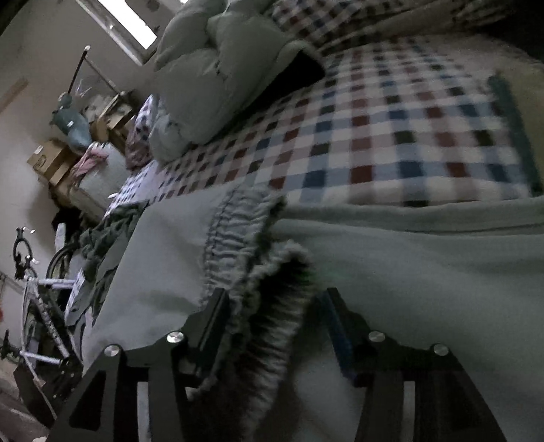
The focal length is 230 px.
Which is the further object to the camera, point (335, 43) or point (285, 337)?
point (335, 43)

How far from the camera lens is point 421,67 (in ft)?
0.833

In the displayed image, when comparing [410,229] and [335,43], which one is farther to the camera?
[335,43]

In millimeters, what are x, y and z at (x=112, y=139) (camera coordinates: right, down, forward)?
(-1059, -559, 1168)

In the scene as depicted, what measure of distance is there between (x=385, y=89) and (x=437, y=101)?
86mm

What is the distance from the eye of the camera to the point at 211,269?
14.7cm

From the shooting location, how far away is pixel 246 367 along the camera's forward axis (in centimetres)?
11.0

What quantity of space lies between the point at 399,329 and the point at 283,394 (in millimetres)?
77

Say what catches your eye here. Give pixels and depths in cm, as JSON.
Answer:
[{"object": "ribbed elastic waistband", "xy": [243, 244], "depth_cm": 14.3}]

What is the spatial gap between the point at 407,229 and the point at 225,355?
0.482 ft

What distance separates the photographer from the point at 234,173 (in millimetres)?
332

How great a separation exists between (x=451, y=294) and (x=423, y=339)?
3.1 centimetres

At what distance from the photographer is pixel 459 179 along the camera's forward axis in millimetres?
148

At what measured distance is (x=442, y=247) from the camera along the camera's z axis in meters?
0.118

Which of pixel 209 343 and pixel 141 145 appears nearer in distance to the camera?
pixel 209 343

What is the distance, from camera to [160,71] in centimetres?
35.5

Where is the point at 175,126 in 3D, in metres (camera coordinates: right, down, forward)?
(-0.224, -0.224, 0.467)

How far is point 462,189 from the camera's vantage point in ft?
0.467
